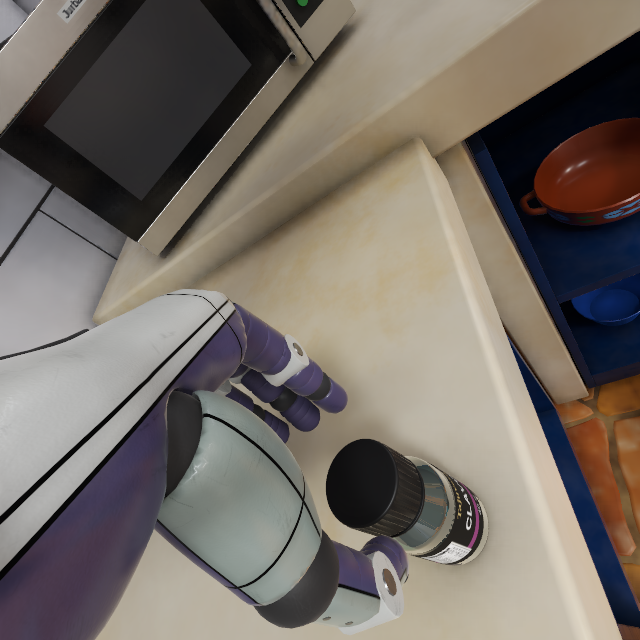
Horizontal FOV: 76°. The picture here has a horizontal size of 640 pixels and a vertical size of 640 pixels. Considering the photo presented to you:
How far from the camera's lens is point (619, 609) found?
0.76 metres

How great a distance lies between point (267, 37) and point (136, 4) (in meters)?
0.17

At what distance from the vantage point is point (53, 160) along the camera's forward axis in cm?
51.2

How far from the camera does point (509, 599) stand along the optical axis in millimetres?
204

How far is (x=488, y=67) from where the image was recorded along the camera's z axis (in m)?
0.41

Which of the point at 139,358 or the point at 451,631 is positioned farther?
the point at 451,631

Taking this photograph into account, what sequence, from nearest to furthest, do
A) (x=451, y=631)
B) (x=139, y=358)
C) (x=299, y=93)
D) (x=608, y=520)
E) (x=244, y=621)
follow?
(x=139, y=358) → (x=451, y=631) → (x=244, y=621) → (x=299, y=93) → (x=608, y=520)

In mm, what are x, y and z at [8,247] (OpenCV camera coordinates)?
(-506, -118, 661)

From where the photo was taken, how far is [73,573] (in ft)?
0.17

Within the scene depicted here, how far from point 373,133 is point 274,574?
1.539ft

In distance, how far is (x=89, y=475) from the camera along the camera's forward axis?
5.6cm

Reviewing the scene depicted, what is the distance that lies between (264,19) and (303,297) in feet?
1.37

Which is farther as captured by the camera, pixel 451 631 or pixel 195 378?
pixel 451 631

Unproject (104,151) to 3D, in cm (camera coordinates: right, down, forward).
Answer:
(-28.3, -22.1, 53.5)

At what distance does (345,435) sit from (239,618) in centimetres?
14.9

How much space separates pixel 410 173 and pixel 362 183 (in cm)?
6.8

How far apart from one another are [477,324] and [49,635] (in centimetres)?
28.9

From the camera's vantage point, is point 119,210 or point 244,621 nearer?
point 244,621

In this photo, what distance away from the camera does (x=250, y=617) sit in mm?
288

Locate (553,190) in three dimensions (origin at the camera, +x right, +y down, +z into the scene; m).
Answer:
(0.499, -0.277, 0.870)

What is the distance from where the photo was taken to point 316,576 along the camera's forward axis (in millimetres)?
90

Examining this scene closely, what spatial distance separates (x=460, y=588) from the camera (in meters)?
0.22

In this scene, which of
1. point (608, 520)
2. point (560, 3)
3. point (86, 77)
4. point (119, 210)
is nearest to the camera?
point (560, 3)
